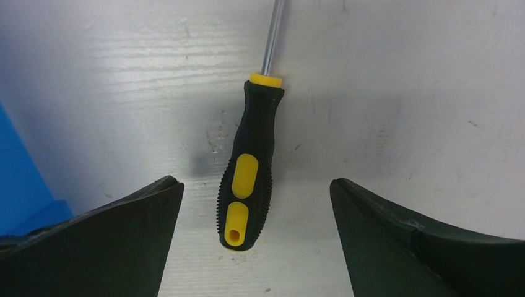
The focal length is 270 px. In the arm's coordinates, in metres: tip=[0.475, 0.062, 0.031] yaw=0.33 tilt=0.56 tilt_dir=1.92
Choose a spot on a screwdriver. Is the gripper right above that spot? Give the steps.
Screwdriver: pixel (247, 179)
Spot straight below the gripper: (255, 181)
Offset right in the image ≈ -0.003 m
Offset up in the image ≈ 0.004 m
Image right, in the arm's axes = (cos(yaw), sin(yaw)) = (cos(0.33), sin(0.33)) = (0.946, 0.324)
Image up, in the arm's axes = (-sin(yaw), cos(yaw)) = (-0.324, 0.946)
Move = offset right · image right + offset up · image up = -0.003 · (0.946, 0.324) + 0.004 · (-0.324, 0.946) = (-0.004, 0.003) m
New position = tip + move = (0.475, 0.062) + (-0.004, 0.003) = (0.471, 0.065) m
Length of the move = √((-0.004)² + 0.003²) = 0.005 m
Lined up (within 0.02 m)? 0.005 < 0.02, so yes
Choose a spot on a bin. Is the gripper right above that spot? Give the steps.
Bin: pixel (18, 185)
Spot straight below the gripper: (255, 181)
Offset right in the image ≈ -0.135 m
Offset up in the image ≈ -0.005 m
Image right, in the arm's axes = (cos(yaw), sin(yaw)) = (cos(0.33), sin(0.33)) = (0.946, 0.324)
Image up, in the arm's axes = (-sin(yaw), cos(yaw)) = (-0.324, 0.946)
Move = offset right · image right + offset up · image up = -0.135 · (0.946, 0.324) + (-0.005) · (-0.324, 0.946) = (-0.126, -0.048) m
New position = tip + move = (0.475, 0.062) + (-0.126, -0.048) = (0.349, 0.014) m
Length of the move = √((-0.126)² + (-0.048)²) = 0.135 m
Lined up (within 0.02 m)? 0.135 ≥ 0.02, so no
